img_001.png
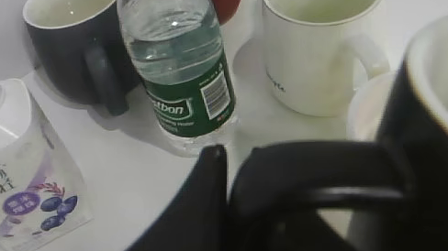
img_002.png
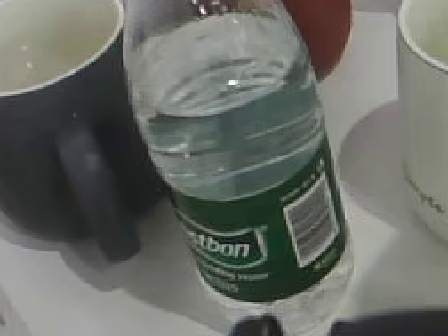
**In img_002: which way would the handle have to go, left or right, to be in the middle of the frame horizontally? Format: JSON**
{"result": "right"}

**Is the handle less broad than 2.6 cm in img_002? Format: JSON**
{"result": true}

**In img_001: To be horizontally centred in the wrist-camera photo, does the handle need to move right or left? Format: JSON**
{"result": "right"}

